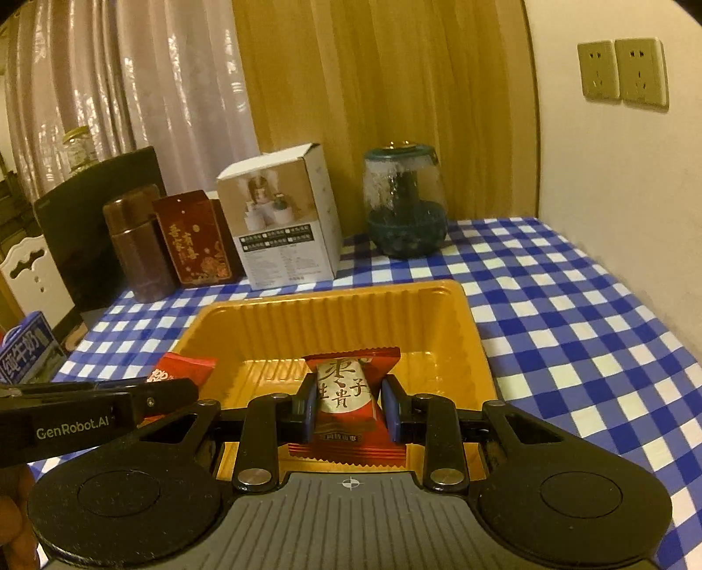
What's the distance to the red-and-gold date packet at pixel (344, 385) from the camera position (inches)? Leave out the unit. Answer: 5.0
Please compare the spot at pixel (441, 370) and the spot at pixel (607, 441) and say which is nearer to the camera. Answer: spot at pixel (607, 441)
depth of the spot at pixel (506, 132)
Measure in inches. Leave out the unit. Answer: 18.8
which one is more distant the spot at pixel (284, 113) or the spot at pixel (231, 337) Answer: spot at pixel (284, 113)
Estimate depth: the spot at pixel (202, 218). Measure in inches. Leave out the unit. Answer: 18.0
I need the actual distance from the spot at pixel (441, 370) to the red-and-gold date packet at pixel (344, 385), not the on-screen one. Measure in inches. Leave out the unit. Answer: 7.0
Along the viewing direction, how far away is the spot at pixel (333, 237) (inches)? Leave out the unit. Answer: 19.4
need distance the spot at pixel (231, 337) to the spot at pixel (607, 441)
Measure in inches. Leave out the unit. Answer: 14.8
